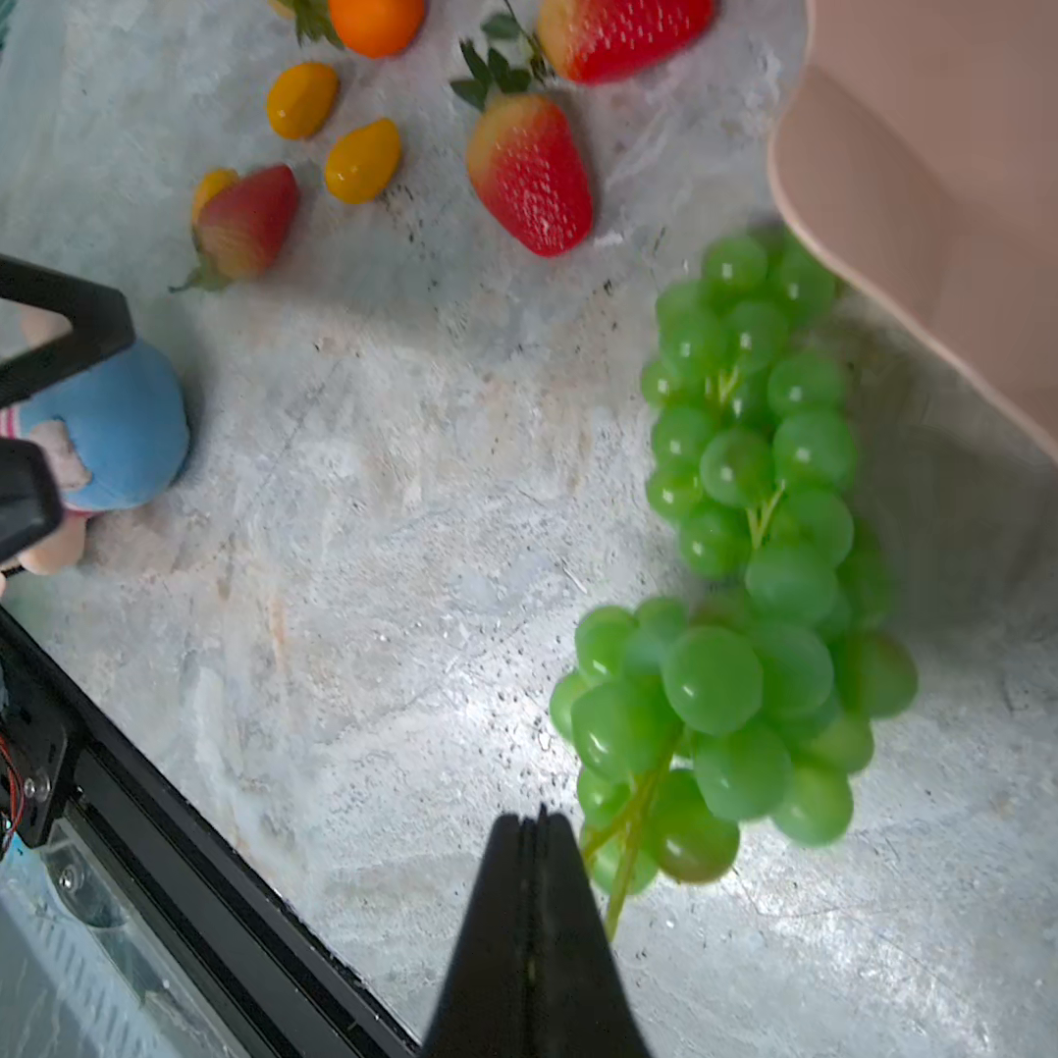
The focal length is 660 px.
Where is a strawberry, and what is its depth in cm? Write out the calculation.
Position in the image: (628, 6)
Edges: (538, 27), (714, 1)
Size in the image = sqrt((714 - 538)^2 + (27 - 1)^2) = 178 px
Physical size ≈ 6.0 cm
Distance = focal length * physical size / size in the image = 660 * 6.0 / 178 = 22.2 cm
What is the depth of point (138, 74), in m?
0.42
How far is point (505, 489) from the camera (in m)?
0.25
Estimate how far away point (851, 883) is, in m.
0.18
